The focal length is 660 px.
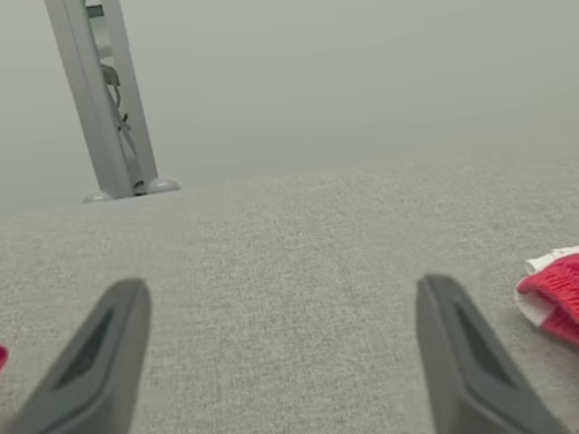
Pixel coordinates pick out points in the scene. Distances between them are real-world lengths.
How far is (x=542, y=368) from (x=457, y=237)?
107 millimetres

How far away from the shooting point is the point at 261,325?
0.957 ft

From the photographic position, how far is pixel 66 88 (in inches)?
27.23

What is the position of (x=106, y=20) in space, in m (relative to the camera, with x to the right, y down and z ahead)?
(-0.186, -0.199, 0.674)

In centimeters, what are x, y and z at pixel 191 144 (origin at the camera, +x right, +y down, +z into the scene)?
(-11.2, -8.1, 74.9)

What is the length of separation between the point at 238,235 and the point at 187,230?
33 millimetres

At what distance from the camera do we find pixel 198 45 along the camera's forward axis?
0.696 metres

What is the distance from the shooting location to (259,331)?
0.288m

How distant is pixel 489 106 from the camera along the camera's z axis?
0.762 m

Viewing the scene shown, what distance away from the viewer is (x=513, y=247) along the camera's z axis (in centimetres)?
33.6

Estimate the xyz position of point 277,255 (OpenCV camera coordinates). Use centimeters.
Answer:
(-0.7, 2.1, 34.7)

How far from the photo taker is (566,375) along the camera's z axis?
251mm

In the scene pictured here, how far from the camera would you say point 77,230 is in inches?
15.84

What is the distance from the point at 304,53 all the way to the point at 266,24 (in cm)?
5.0

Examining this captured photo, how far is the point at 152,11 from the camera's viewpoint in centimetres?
67.5

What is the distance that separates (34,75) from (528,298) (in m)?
0.573

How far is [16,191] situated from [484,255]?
1.882ft
